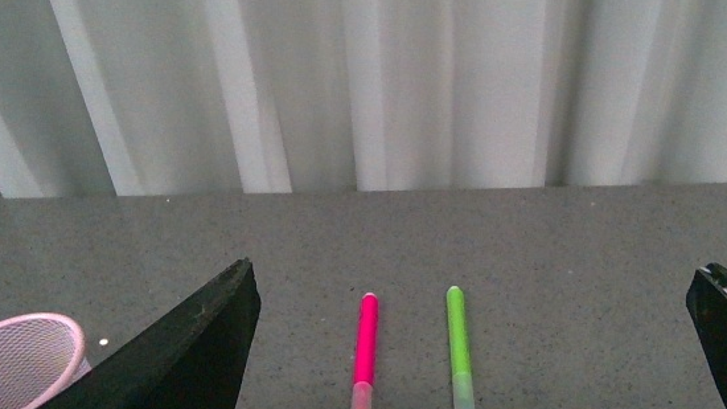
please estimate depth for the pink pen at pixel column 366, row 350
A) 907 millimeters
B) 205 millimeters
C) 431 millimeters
C

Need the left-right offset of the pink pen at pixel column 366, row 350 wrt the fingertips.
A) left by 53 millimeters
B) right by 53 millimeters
A

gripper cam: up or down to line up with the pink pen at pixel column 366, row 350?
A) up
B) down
B

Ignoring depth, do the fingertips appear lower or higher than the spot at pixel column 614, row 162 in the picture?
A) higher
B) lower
B

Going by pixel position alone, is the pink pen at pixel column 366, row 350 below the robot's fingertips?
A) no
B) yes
B

